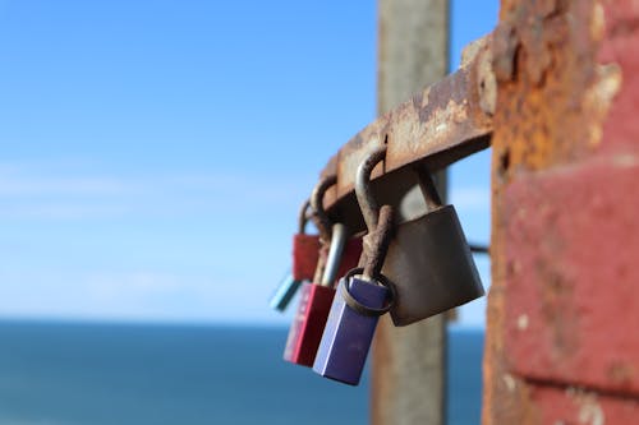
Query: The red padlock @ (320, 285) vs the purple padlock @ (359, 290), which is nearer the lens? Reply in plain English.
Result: The purple padlock.
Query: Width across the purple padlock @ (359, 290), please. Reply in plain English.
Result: About 1.8 cm across.
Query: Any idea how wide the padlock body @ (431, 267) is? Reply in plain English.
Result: Looks like 3.9 cm.
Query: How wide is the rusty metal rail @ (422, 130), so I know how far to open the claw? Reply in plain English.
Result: I'd say 2.4 cm.
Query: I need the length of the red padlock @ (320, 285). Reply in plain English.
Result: 8.1 cm, roughly.
